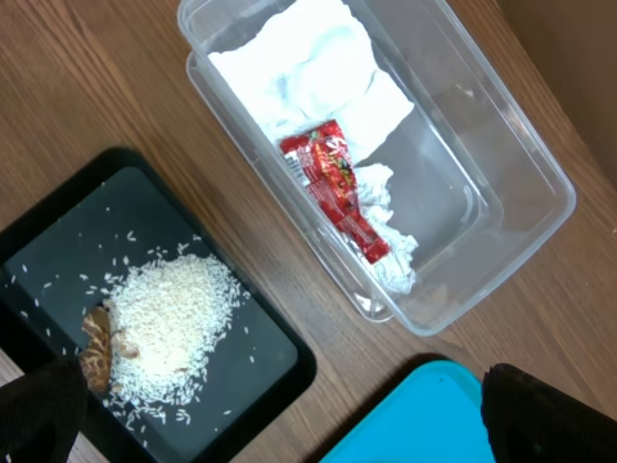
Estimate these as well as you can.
Question: Quick check: fingertips to the black tray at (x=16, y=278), along the approach axis, how far?
A. 12cm
B. 17cm
C. 34cm
D. 24cm
Answer: D

Question: How far past the fingertips, in the pointing direction, is the brown scrap?
A. 21cm
B. 11cm
Answer: A

Question: In the direction the gripper is pointing, how far off is the red wrapper?
A. 54cm
B. 29cm
Answer: B

